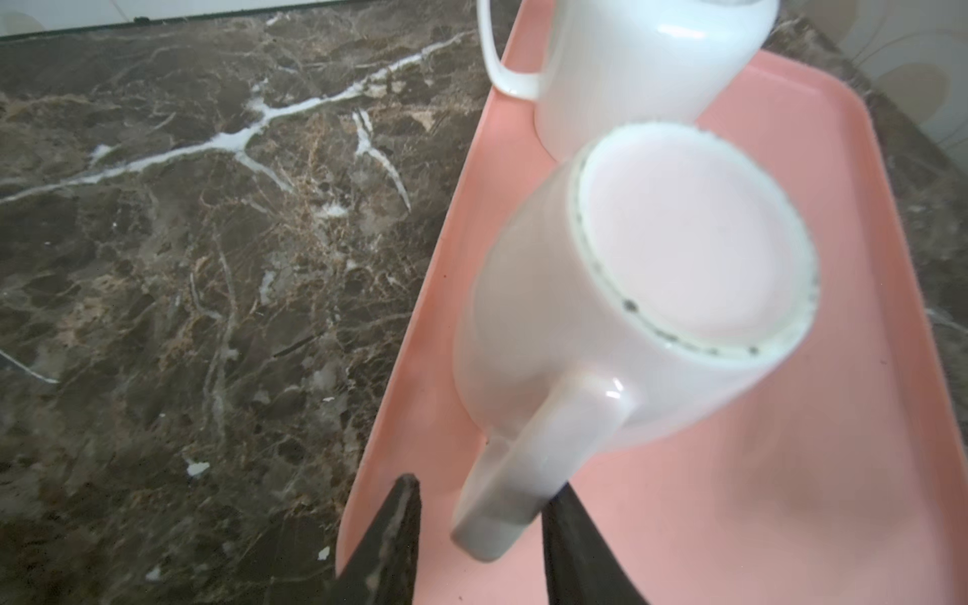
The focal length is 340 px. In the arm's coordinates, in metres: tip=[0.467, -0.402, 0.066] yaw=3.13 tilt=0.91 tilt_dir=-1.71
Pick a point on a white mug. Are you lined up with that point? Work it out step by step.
White mug: pixel (640, 59)
Where the gripper would land, going straight down: (459, 490)
Offset right in the picture ≈ 0.062 m
Offset up in the picture ≈ 0.146 m
Picture right, in the arm's axes = (cos(yaw), sin(yaw)) = (cos(3.13), sin(3.13)) = (-1.000, 0.012)
Picture up, in the arm's axes = (-sin(yaw), cos(yaw)) = (-0.012, -1.000)
Move = offset right · picture right + offset up · picture up = 0.062 · (-1.000, 0.012) + 0.146 · (-0.012, -1.000) = (-0.064, -0.145) m
Goal = tip + move = (0.467, -0.402) + (-0.064, -0.145) = (0.403, -0.547) m
Length of the move = √((-0.064)² + (-0.145)²) = 0.158 m
Lined up (within 0.02 m)? 0.158 ≥ 0.02, so no
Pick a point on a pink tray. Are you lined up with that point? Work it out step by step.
Pink tray: pixel (801, 500)
Where the gripper would land, going straight down: (459, 490)
Offset right in the picture ≈ 0.157 m
Offset up in the picture ≈ -0.008 m
Picture right, in the arm's axes = (cos(yaw), sin(yaw)) = (cos(3.13), sin(3.13)) = (-1.000, 0.012)
Picture up, in the arm's axes = (-sin(yaw), cos(yaw)) = (-0.012, -1.000)
Move = offset right · picture right + offset up · picture up = 0.157 · (-1.000, 0.012) + (-0.008) · (-0.012, -1.000) = (-0.157, 0.010) m
Goal = tip + move = (0.467, -0.402) + (-0.157, 0.010) = (0.310, -0.392) m
Length of the move = √((-0.157)² + 0.010²) = 0.157 m
Lined up (within 0.02 m)? 0.157 ≥ 0.02, so no
